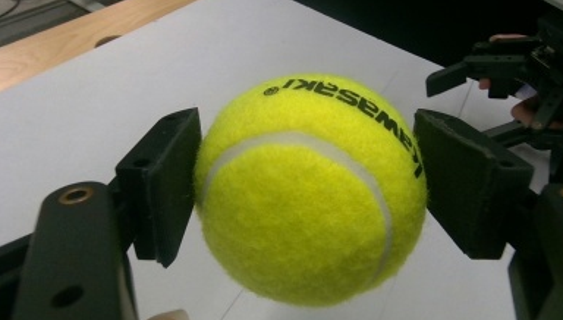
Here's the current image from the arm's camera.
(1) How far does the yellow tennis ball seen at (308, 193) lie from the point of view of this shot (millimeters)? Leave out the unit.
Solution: 70
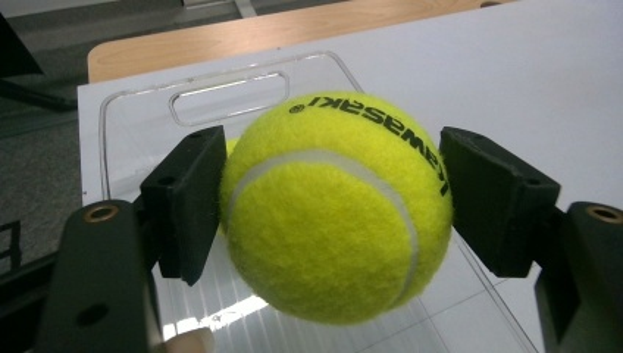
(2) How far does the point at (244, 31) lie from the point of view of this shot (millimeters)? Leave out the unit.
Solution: 406
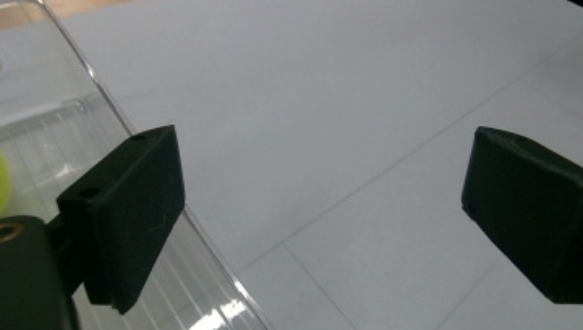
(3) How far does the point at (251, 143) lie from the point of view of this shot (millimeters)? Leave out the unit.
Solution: 257
